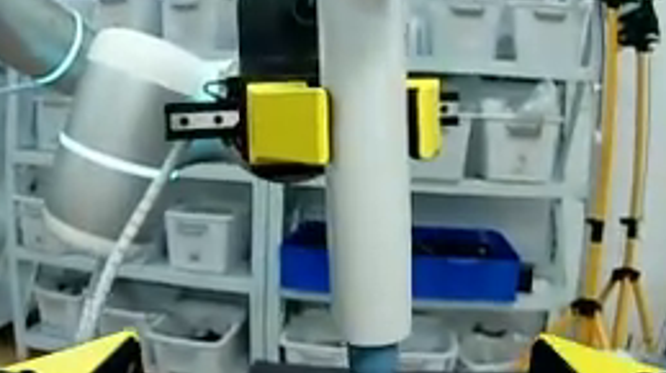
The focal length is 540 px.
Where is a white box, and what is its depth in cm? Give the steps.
Pixel: (207, 232)
Endpoints: (207, 201), (207, 271)
Apparent span = 271 − 201 = 70 px
True span ≈ 26.9 cm
Depth = focal length × true span / apparent span = 540 × 26.9 / 70 = 207.5 cm
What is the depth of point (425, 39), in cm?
199.6
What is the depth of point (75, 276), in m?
2.387
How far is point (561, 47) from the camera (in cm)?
181.8
